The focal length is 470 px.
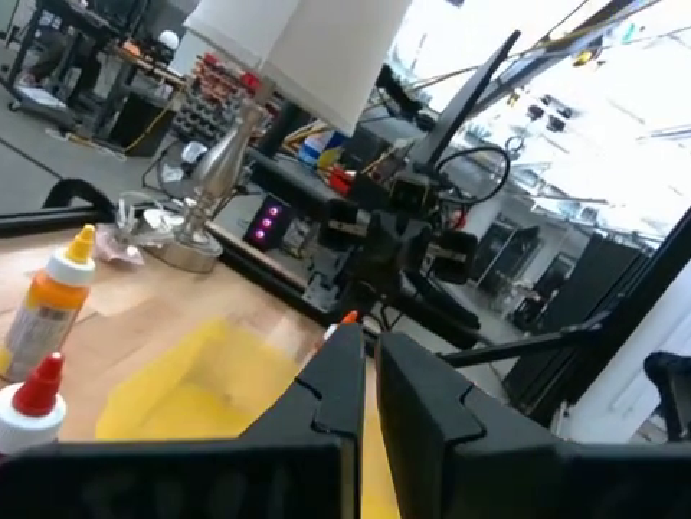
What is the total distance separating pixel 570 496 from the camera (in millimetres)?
38

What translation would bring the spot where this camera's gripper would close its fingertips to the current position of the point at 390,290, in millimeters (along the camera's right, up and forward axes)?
(70, -33, 697)

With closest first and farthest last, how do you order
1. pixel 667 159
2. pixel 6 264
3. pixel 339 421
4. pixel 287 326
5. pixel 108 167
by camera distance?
1. pixel 339 421
2. pixel 6 264
3. pixel 287 326
4. pixel 108 167
5. pixel 667 159

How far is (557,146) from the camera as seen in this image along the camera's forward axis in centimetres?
512.1

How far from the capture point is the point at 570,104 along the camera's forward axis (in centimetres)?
498.7

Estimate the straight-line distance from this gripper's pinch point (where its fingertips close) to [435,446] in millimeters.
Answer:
45

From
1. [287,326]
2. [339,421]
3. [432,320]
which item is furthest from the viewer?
[432,320]

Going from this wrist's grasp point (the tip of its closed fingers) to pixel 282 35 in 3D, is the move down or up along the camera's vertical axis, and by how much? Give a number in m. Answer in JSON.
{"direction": "up", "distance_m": 0.290}

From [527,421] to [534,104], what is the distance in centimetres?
571.7

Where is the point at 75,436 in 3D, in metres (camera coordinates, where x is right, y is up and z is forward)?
(-0.191, -0.125, 0.320)

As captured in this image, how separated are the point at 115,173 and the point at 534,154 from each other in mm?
4262

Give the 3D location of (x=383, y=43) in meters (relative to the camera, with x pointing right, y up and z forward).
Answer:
(0.053, 0.303, 0.659)

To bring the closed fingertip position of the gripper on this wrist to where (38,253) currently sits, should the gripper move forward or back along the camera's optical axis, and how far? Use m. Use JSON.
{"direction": "forward", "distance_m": 0.376}

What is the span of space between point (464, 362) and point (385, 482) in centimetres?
44.7

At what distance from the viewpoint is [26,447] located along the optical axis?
7.29 inches

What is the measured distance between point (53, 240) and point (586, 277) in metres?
4.211

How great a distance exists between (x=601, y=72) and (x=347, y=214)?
17.105 feet

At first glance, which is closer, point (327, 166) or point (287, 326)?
point (287, 326)

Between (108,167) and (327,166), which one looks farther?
(108,167)

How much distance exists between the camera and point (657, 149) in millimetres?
4774

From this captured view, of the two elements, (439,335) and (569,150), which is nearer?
(439,335)

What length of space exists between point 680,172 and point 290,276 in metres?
5.225

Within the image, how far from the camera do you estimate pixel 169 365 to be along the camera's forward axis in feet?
1.193

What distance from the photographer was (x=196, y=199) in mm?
692

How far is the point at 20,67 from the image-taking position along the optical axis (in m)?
3.951

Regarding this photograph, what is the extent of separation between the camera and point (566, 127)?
16.593 feet

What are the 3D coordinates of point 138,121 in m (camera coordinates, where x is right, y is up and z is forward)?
(-1.869, 1.242, 4.149)
